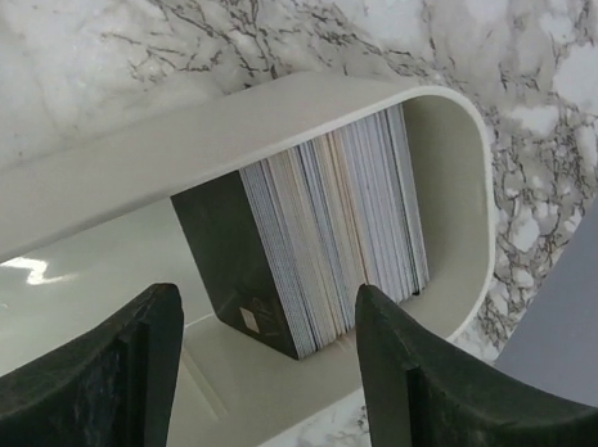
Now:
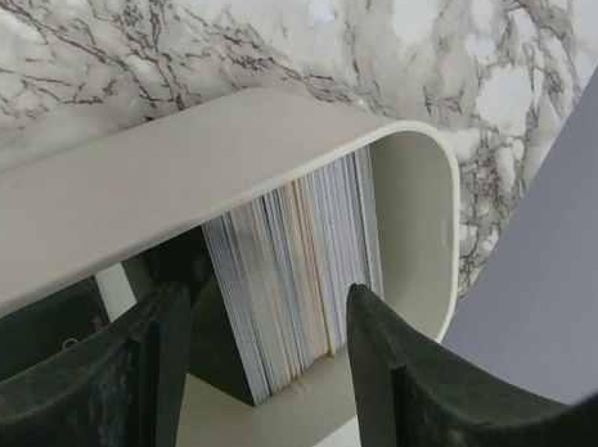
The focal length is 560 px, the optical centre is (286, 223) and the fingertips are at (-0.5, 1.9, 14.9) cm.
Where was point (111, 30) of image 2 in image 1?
[218, 8]
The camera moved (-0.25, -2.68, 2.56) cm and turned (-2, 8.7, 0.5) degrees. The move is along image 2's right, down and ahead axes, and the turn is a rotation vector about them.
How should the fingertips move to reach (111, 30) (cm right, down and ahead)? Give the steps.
Match in image 1: (218, 8)
Lens distortion: small
With the camera's turn undone = (218, 8) rotated by (2, -8.7, -0.5) degrees = (126, -21)
Parallax in y = -21 - 30 = -51 px
Pixels from centre = -21 - 223 = -244 px
Depth = (focal length * move down - pixels from centre * move ahead) / parallax = (560 * (-2.68) - (-244) * 2.56) / (-51) = (-1500.8 - (-624.64)) / (-51) = -876.16 / (-51) = 17.2 cm
Right of the camera = (x - centre x) * depth / focal length = (111 - 286) * 17.2 / 560 = -5.4 cm
Down from the camera = (y - centre y) * depth / focal length = (30 - 223) * 17.2 / 560 = -5.9 cm
Offset = (right, down, depth) - fingertips = (-5.4, -5.9, 17.2) - (-0.5, 1.9, 14.9) = (-4.9, -7.8, 2.3) cm
Between the fingers? no
